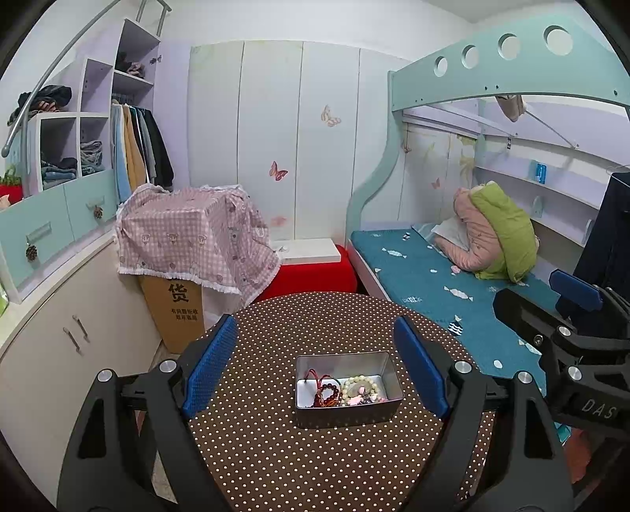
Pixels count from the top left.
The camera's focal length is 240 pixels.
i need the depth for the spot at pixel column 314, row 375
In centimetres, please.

35.1 centimetres

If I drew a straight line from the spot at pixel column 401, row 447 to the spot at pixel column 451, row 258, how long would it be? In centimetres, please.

138.0 centimetres

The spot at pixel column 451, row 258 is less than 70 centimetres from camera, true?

nope

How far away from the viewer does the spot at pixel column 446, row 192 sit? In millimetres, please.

1761 millimetres

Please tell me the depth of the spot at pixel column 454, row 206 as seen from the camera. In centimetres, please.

144.0 centimetres

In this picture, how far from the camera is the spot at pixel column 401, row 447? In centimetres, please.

24.4 centimetres

